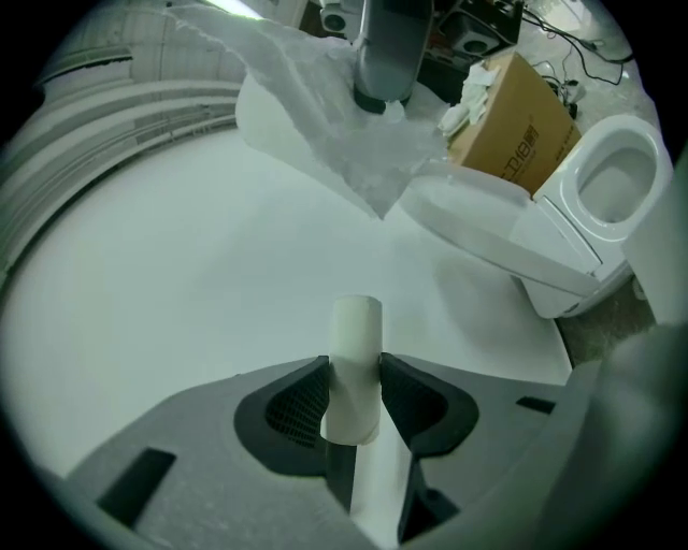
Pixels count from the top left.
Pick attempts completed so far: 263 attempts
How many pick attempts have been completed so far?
263 attempts
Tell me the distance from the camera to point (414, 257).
35.5 cm
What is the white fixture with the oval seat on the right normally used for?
Going to the bathroom.
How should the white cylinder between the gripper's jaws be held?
Grip it gently but firmly around its sides so it doesn't slip or get crushed.
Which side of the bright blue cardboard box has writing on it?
The box is brown, not blue; the writing is on its visible side.
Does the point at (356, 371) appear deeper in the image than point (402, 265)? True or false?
false
